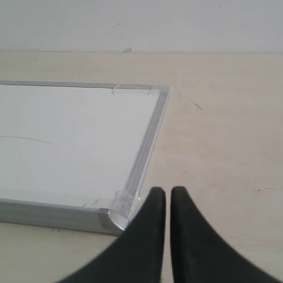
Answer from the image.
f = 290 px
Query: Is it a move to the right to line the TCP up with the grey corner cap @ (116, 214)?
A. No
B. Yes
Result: A.
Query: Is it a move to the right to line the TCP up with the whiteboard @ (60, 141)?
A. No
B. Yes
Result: A.
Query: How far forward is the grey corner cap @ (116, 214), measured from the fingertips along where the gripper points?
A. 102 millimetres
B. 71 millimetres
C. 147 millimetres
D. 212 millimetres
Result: C.
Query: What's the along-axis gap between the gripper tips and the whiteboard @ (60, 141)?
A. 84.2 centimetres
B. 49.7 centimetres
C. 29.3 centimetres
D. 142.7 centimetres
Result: C.
